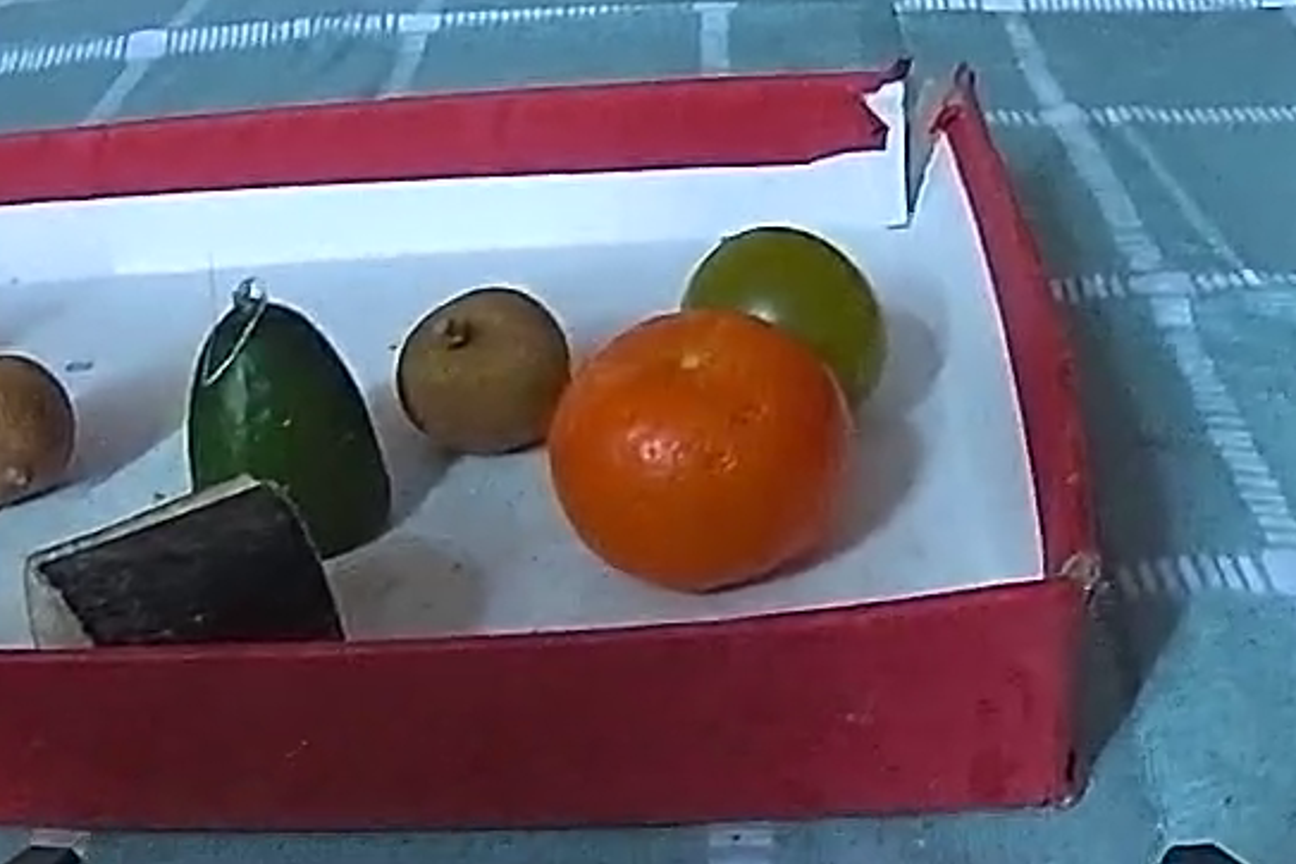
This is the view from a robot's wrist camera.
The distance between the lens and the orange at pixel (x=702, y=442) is 0.25 metres.
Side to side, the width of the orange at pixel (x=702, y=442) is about 0.04 metres.
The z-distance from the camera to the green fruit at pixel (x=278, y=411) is 0.27 metres.
